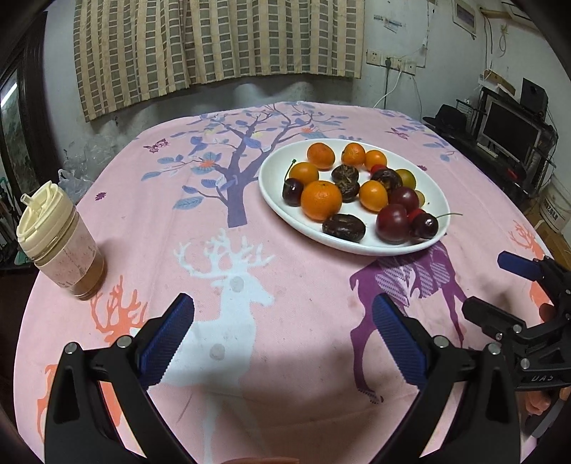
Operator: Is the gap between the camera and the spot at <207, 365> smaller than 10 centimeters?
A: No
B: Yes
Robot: A
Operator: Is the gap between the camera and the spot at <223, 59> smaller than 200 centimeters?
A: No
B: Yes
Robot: B
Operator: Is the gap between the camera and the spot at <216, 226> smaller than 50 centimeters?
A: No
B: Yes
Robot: B
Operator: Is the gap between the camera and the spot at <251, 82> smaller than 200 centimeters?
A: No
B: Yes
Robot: B
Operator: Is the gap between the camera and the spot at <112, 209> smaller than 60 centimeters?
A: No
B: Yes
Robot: B
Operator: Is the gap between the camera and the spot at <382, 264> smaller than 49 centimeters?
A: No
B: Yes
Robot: B
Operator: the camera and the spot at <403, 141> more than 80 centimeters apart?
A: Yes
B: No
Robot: B
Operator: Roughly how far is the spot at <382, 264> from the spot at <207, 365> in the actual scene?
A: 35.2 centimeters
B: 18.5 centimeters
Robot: B
